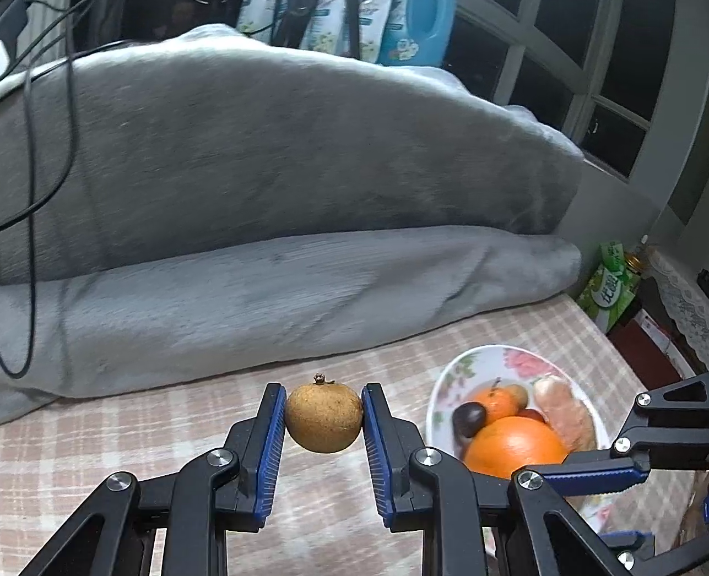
### Guess how far the thick grey blanket at (x=248, y=189) is from the lens.
Options: 13 in | 8 in
8 in

### Looking at this photo, what's the depth of the checked cloth at (x=55, y=468)?
Options: 10 in | 5 in
5 in

### I want to know how far the pale oblong fruit at (x=565, y=417) is from the camera.
Options: 3 in | 7 in
7 in

### Straight-line distance, the plate at (x=461, y=367) to the thick grey blanket at (x=248, y=189)?
Options: 5 in | 11 in | 3 in | 8 in
8 in

### From this vantage point, how far off is the dark fruit at (x=469, y=417)?
Options: 4 in | 8 in | 2 in
8 in

### Let me check the distance from the dark fruit at (x=469, y=417) to the green carton at (x=612, y=285).
Options: 52 in | 202 in | 26 in | 102 in
26 in

